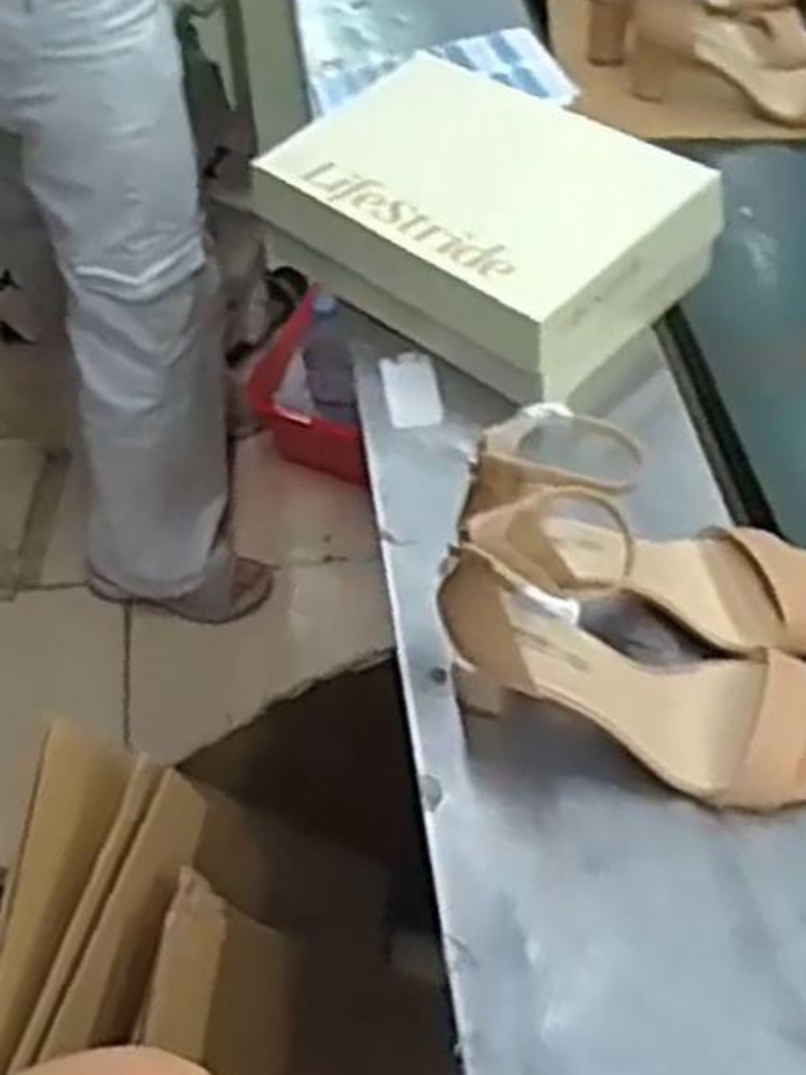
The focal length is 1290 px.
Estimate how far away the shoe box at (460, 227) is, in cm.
99.9
